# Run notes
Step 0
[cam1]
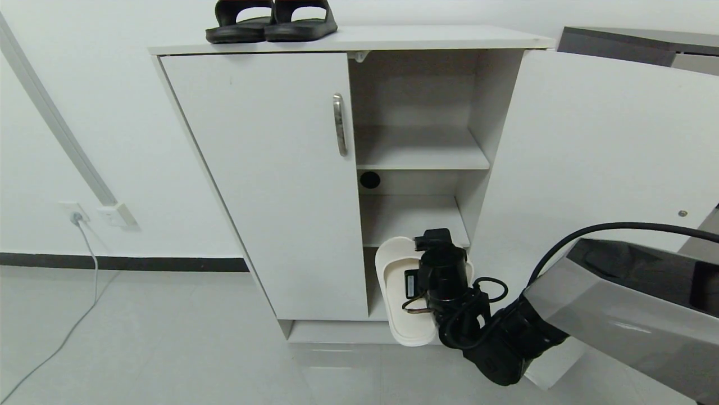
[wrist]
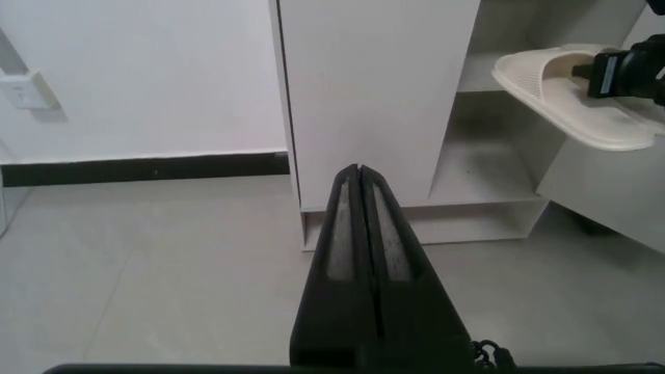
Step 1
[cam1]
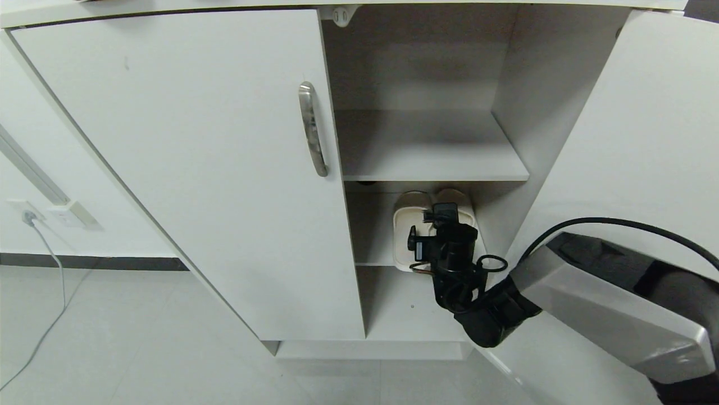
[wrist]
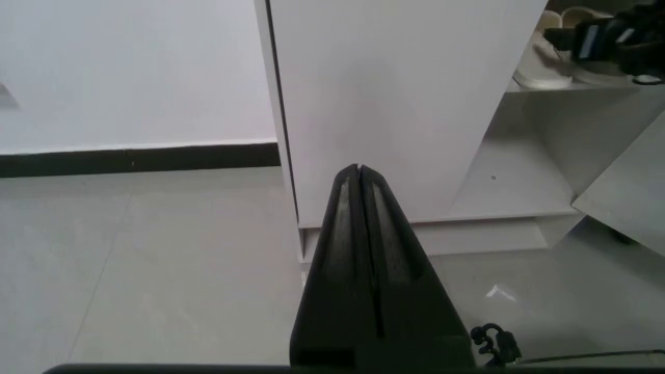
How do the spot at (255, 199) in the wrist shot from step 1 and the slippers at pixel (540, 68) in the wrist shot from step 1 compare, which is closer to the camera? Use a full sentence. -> Measured from the camera, the closer of the spot at (255, 199) in the wrist shot from step 1 and the slippers at pixel (540, 68) in the wrist shot from step 1 is the slippers at pixel (540, 68) in the wrist shot from step 1.
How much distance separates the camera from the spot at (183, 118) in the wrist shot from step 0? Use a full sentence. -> Relative to the camera, the spot at (183, 118) in the wrist shot from step 0 sits at a depth of 875 millimeters.
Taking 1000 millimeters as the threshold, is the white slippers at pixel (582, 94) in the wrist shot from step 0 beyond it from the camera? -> no
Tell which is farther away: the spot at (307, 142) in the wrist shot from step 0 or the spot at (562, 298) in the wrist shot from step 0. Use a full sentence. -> Measured from the camera, the farther of the spot at (307, 142) in the wrist shot from step 0 and the spot at (562, 298) in the wrist shot from step 0 is the spot at (562, 298) in the wrist shot from step 0.
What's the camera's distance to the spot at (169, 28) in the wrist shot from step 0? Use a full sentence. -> The z-distance from the camera to the spot at (169, 28) in the wrist shot from step 0 is 727 millimeters.
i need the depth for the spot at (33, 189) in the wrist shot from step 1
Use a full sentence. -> Relative to the camera, the spot at (33, 189) in the wrist shot from step 1 sits at a depth of 832 millimeters.
